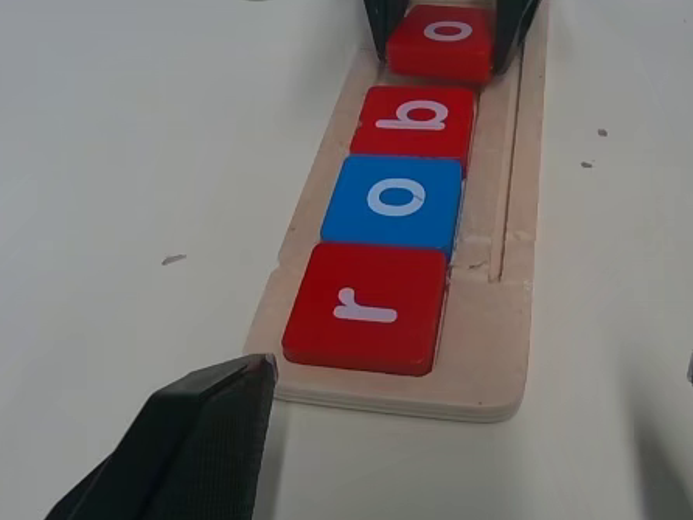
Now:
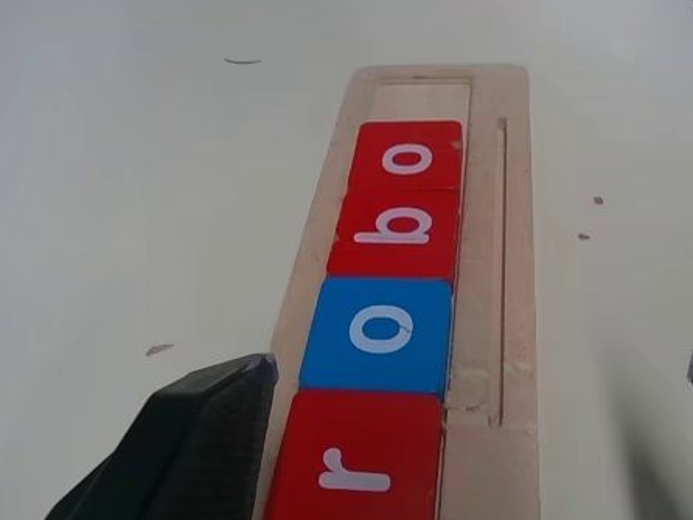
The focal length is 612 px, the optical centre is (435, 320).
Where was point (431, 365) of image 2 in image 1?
[439, 227]
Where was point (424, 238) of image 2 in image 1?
[440, 125]
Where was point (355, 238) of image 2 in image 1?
[376, 124]
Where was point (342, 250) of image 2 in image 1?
[364, 133]
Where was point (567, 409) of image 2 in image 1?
[560, 278]
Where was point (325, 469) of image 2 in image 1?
[339, 303]
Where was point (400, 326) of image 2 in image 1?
[413, 195]
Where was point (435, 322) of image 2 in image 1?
[446, 193]
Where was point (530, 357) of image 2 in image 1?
[530, 231]
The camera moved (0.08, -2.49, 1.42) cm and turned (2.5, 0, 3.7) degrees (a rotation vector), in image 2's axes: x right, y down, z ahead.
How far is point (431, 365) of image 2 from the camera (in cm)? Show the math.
Same point in image 1: (439, 227)
Lens distortion: small
Without the rotation = (439, 227) rotated by (-2.5, 0, -3.7) degrees = (434, 254)
Disparity in y = 254 − 365 = -111 px
Pixels from centre = 254 − 320 = -66 px
Depth = (focal length × move down − pixels from centre × move ahead) / disparity = (612 × (-2.49) − (-66) × 1.42) / (-111) = (-1523.88 − (-93.72)) / (-111) = -1430.16 / (-111) = 12.9 cm
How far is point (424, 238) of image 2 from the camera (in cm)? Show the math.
Same point in image 1: (440, 125)
Lens distortion: small
Without the rotation = (440, 125) rotated by (-2.5, 0, -3.7) degrees = (428, 154)
Disparity in y = 154 − 238 = -84 px
Pixels from centre = 154 − 320 = -166 px
Depth = (focal length × move down − pixels from centre × move ahead) / disparity = (612 × (-2.49) − (-166) × 1.42) / (-84) = (-1523.88 − (-235.72)) / (-84) = -1288.16 / (-84) = 15.3 cm
